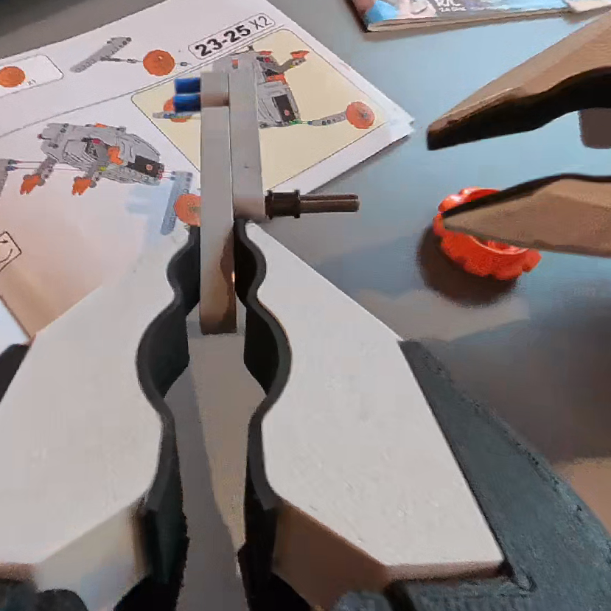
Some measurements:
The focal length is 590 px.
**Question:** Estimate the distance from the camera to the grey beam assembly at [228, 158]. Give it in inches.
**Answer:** 5.9 in

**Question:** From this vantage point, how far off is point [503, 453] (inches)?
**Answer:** 3.2 in

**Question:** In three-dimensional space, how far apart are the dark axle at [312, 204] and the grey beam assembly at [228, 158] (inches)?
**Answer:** 1.0 in

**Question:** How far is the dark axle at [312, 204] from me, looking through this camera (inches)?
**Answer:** 5.8 in

